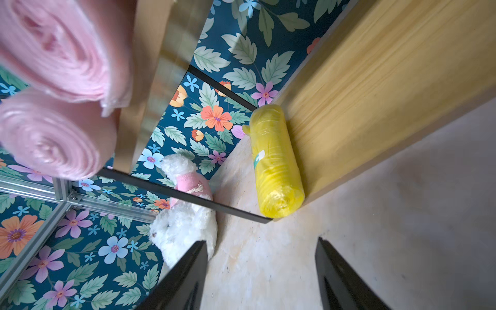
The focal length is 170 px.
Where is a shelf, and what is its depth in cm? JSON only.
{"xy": [376, 94], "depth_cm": 15.6}
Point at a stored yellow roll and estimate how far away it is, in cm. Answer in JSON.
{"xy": [276, 166], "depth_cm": 17.1}
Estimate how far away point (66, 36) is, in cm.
6.8
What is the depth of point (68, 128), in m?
0.087
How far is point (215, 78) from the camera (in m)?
0.378
